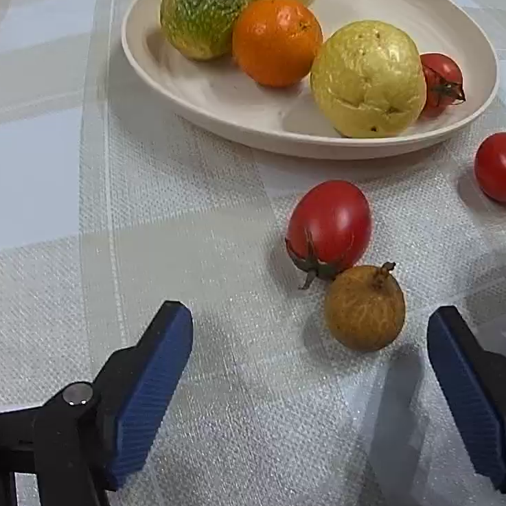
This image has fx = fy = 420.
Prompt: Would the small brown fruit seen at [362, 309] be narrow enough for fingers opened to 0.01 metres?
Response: no

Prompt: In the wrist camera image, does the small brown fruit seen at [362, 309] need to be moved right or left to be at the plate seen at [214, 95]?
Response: left

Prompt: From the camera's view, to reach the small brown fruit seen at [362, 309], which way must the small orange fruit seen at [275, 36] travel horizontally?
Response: right

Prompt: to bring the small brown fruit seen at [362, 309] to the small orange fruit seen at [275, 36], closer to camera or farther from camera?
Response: farther

